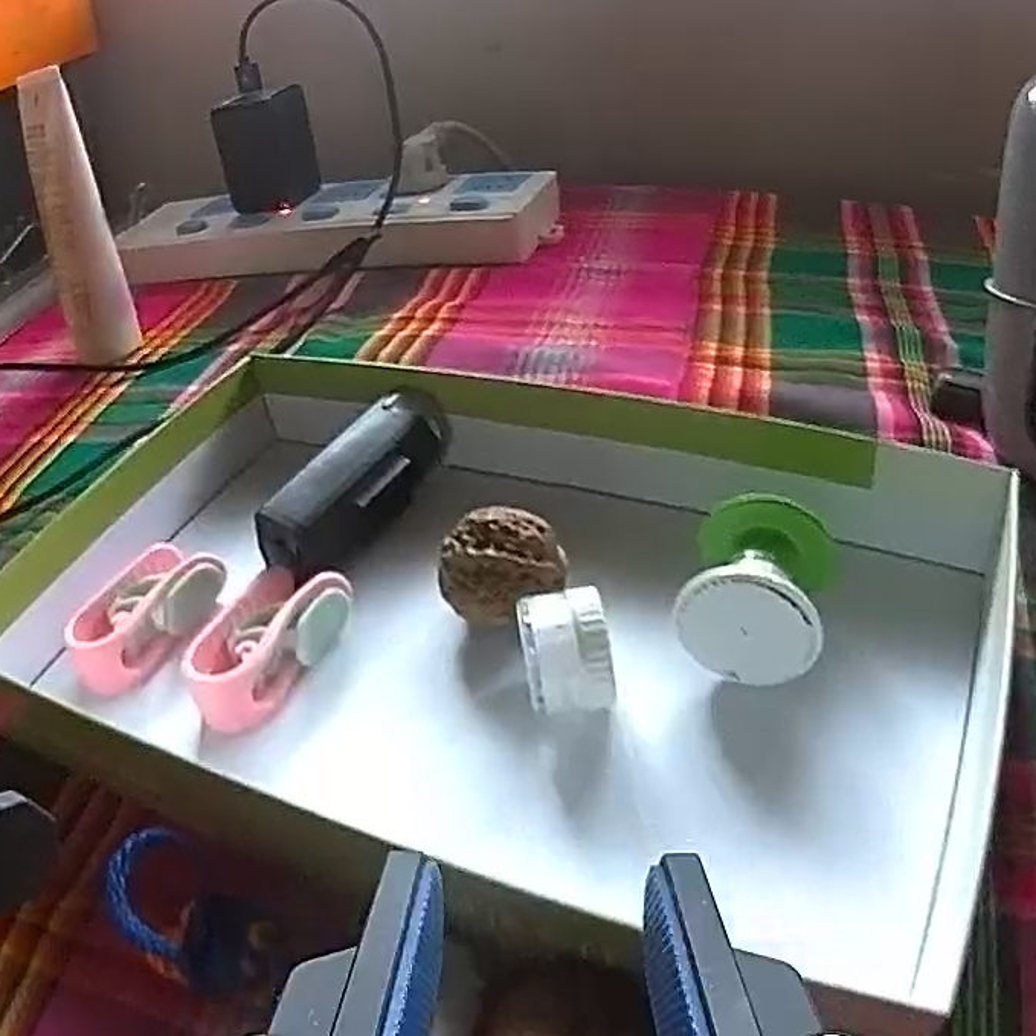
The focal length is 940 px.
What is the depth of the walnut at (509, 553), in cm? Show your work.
True size ~ 3.0 cm
Endpoints: (443, 595), (551, 528)
Size in pixels = sqrt((551 - 443)**2 + (595 - 528)**2) = 127 px
Distance = focal length * true size / size in pixels = 940 * 3.0 / 127 = 22.2 cm
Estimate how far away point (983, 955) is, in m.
0.161
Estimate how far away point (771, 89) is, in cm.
47.0
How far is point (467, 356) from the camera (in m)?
0.343
